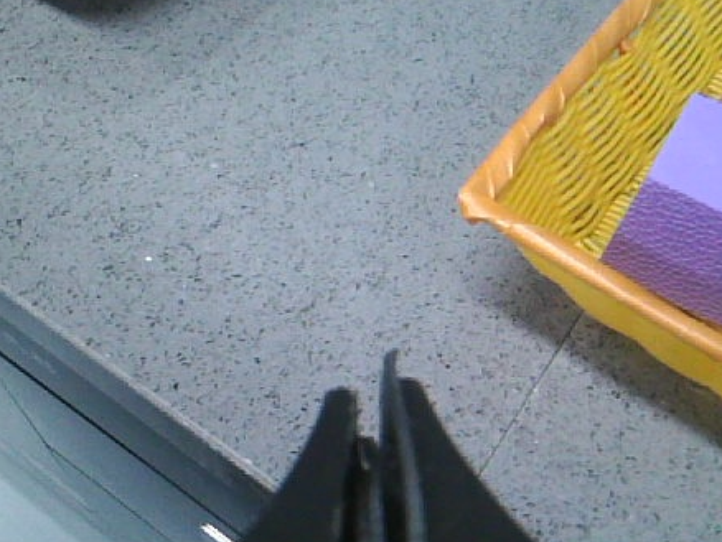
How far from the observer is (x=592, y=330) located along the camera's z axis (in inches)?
14.15

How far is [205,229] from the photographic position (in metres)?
0.387

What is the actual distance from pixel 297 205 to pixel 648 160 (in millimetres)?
174

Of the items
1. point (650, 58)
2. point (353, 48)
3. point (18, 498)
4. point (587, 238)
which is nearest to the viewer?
point (587, 238)

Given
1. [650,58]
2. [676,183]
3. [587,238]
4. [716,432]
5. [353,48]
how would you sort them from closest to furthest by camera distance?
[676,183] < [716,432] < [587,238] < [650,58] < [353,48]

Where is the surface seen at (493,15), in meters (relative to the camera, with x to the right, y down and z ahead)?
(0.081, -0.155, 0.486)

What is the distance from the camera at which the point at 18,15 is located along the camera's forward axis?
47.3cm

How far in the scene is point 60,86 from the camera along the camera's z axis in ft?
1.443

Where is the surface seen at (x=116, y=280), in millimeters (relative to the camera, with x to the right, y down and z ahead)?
(-111, 4, 369)

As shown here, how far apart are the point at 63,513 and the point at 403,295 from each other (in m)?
0.901

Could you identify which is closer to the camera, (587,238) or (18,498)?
(587,238)

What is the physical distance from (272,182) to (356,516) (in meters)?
0.328

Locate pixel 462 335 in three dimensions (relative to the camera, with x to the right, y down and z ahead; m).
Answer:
(0.044, 0.028, 0.357)

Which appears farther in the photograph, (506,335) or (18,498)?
(18,498)

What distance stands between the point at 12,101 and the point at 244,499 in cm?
25.0

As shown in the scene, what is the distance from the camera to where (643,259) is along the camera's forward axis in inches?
13.31

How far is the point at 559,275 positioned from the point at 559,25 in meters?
0.234

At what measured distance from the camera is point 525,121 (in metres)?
0.333

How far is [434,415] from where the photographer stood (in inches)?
4.08

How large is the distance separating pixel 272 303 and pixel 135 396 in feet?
0.227

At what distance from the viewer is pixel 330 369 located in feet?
1.135

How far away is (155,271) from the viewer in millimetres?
373
